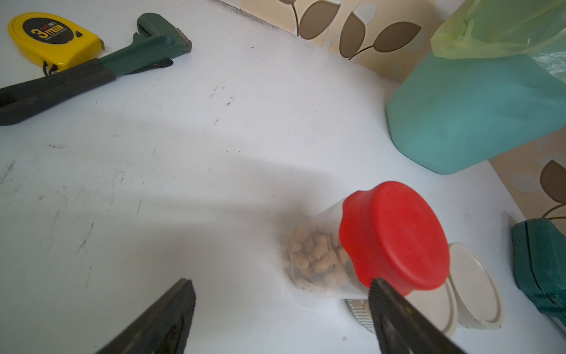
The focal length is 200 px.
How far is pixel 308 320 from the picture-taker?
19.6 cm

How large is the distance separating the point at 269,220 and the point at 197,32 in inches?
12.52

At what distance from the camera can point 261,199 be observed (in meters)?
0.235

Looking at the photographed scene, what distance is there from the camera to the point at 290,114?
326mm

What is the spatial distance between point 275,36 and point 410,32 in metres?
0.362

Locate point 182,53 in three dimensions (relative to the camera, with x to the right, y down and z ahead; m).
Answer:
(-0.145, -0.168, 0.288)

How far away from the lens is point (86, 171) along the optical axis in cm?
17.8

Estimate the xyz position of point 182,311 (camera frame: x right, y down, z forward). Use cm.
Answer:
(-4.2, 5.4, 8.4)

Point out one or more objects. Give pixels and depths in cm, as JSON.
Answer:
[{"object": "red lid", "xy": [394, 235], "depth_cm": 11.7}]

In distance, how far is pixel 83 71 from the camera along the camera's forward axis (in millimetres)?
204

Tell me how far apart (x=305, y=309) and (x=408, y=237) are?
13.2 cm

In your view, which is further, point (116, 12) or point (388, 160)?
point (388, 160)

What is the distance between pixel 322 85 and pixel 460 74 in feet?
0.723

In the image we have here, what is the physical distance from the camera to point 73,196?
167 millimetres

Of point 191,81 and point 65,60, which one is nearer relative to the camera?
point 65,60

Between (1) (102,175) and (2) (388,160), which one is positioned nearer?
(1) (102,175)

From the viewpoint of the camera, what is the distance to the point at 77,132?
19.0 centimetres

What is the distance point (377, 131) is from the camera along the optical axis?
41.6 centimetres
